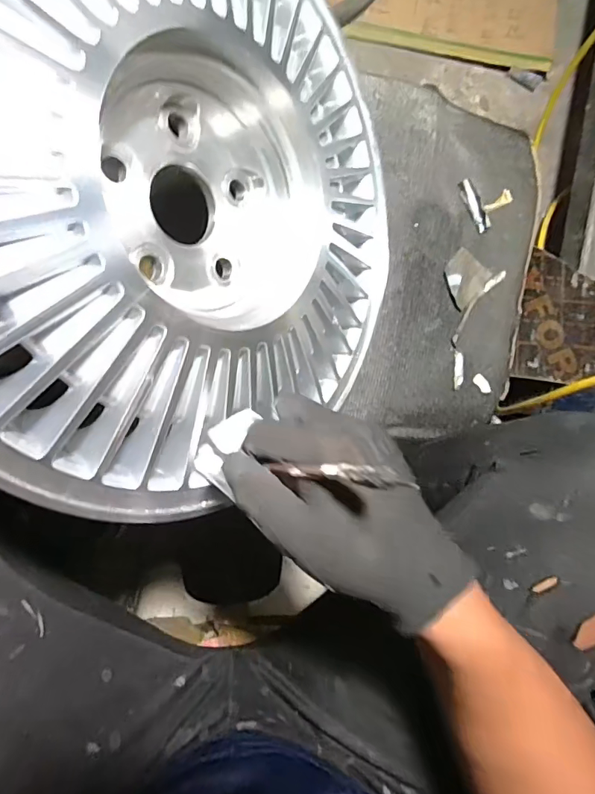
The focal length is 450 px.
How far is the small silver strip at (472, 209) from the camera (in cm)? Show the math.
Edge pixels: (463, 179), (485, 232)
Real span ≈ 7.8 cm
Apparent span = √((485 - 463)² + (232 - 179)²) = 57 px
Depth = focal length · real span / apparent span = 450 · 7.8 / 57 = 61.6 cm
